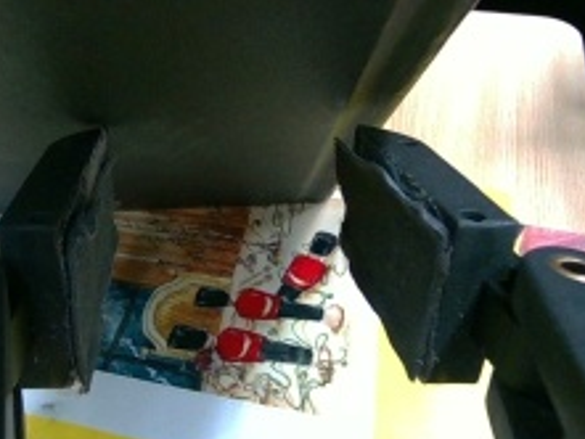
Please tell me the depth of the dark cover @ (33, 6) as seen from the camera.
Maybe 2.7 in.
What's farther from the viewpoint: the point at (38, 115) or the illustrated cover @ (228, 308)?
The farther one is the illustrated cover @ (228, 308).
Tell me how far into the scene the point at (377, 239) sits, measured from the camera.
The depth is 4.0 in.
